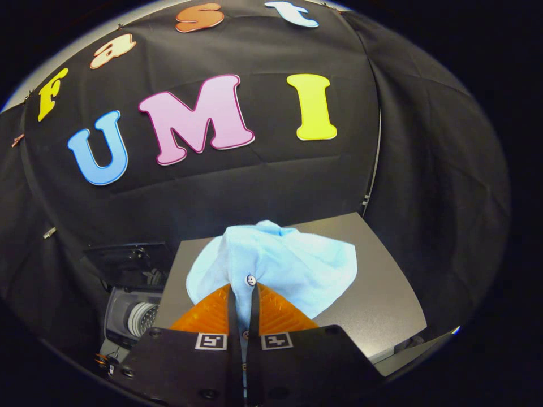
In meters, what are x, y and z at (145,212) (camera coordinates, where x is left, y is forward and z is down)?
(0.519, 0.638, 0.040)

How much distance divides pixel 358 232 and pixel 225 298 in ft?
0.92

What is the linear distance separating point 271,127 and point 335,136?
24.5cm

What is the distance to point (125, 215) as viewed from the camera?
0.62 m

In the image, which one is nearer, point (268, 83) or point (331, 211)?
point (268, 83)

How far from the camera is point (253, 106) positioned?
52.4 centimetres

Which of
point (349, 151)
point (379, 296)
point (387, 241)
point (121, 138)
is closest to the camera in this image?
point (379, 296)

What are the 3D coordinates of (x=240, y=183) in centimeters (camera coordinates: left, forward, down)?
(11.2, 66.0, -8.2)

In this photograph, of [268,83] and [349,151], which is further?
[349,151]

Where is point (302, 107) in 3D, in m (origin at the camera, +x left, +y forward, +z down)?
(-0.118, 0.548, -0.375)

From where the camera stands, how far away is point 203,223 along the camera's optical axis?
0.72 metres

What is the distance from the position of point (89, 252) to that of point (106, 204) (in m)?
0.34

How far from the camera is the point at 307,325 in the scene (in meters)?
0.08

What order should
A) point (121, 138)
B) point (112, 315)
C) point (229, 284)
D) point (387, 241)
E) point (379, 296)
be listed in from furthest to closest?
point (387, 241) > point (121, 138) > point (112, 315) > point (379, 296) > point (229, 284)

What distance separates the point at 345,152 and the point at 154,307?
3.200 ft

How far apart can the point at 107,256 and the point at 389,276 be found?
65.6 centimetres

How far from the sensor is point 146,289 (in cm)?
42.6

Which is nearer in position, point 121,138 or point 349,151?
point 121,138

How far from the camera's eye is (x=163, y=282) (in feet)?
1.37

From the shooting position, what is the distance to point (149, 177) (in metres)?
0.57

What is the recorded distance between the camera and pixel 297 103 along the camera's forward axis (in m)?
0.54

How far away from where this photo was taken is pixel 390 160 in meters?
0.65

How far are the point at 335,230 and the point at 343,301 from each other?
6.07 inches
